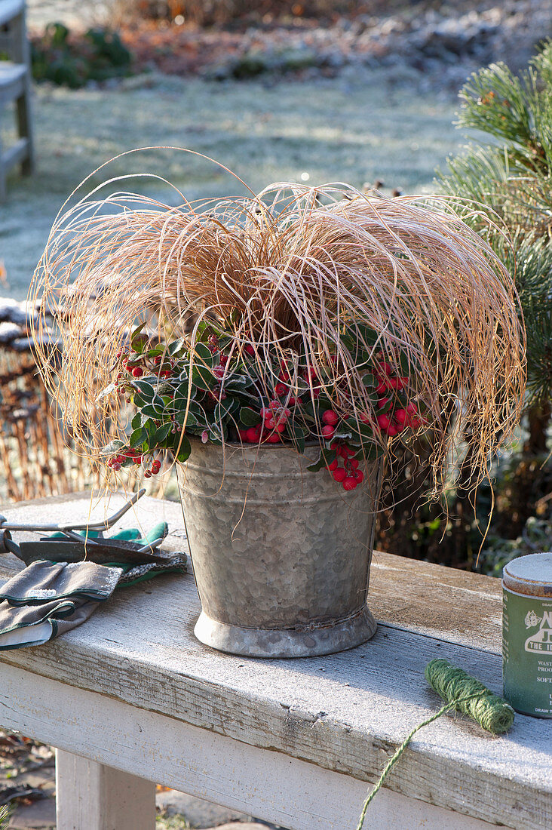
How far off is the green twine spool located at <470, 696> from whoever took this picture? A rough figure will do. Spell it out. One hundred seventeen centimetres.
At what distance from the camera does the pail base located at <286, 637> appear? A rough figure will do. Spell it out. One hundred twenty-nine centimetres.
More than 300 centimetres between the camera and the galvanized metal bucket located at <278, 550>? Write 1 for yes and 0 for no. 0
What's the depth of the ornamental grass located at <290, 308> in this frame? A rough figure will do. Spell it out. One hundred twenty-eight centimetres.
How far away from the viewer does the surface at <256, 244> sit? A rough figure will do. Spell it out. One hundred thirty centimetres.
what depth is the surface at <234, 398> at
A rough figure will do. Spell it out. One hundred twenty-three centimetres.
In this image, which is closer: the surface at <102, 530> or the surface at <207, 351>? The surface at <207, 351>.
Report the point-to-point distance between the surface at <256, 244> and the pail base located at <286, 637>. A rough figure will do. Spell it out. Thirty-eight centimetres.
